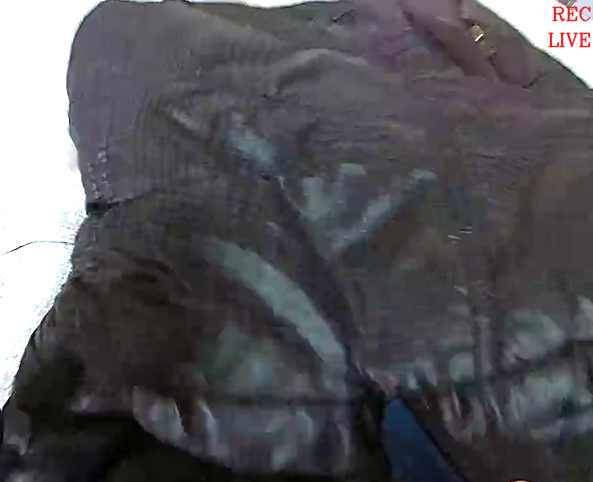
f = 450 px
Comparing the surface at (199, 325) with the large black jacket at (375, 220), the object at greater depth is the large black jacket at (375, 220).
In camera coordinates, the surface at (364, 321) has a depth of 126 mm.
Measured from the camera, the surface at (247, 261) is 125 mm away.
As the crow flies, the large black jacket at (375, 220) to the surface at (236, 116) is 58 mm.
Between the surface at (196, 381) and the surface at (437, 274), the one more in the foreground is the surface at (196, 381).
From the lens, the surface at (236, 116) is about 151 mm away.
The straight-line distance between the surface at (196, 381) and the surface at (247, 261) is 36 mm.
